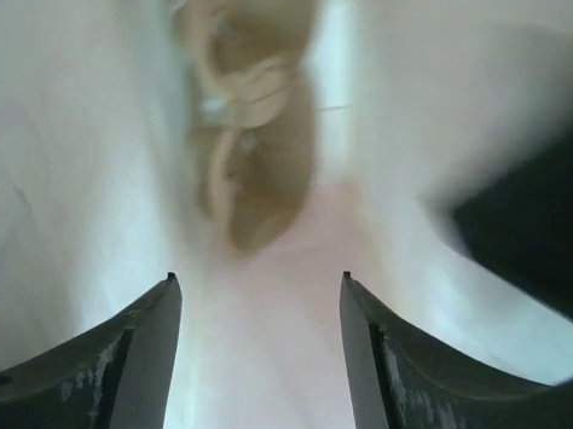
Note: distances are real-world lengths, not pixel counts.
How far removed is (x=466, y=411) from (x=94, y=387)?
60mm

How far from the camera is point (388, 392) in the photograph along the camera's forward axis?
85 millimetres

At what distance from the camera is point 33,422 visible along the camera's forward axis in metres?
0.060

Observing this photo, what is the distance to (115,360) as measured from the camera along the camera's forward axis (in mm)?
89

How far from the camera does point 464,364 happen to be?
80mm

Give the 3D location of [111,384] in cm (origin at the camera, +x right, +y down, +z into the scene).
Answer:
(-3.3, 3.2, 8.7)

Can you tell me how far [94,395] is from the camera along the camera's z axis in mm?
80

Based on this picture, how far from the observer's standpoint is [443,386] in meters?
0.065

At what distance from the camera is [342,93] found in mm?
348

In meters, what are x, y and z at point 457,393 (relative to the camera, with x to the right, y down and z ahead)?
(0.021, 0.022, 0.057)

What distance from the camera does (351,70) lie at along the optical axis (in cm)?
33.9

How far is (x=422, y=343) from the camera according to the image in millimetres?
91

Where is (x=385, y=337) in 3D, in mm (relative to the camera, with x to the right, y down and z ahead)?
(19, 24, 94)
